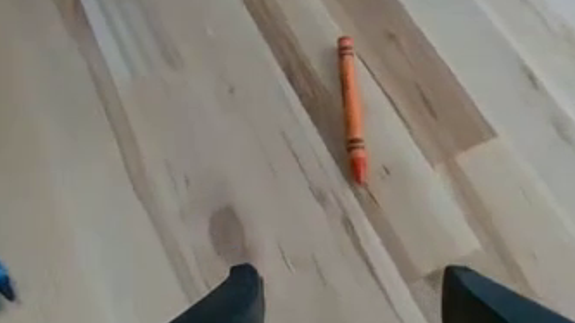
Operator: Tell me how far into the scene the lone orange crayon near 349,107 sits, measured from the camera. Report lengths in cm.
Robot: about 30.2 centimetres
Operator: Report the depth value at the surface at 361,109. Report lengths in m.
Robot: about 0.307 metres
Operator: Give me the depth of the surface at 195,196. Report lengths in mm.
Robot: about 281 millimetres
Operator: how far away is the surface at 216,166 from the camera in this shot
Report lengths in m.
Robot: about 0.289 metres
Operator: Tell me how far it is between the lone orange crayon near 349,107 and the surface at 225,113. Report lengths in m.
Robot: about 0.067 metres
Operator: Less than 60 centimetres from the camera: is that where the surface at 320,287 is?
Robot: yes
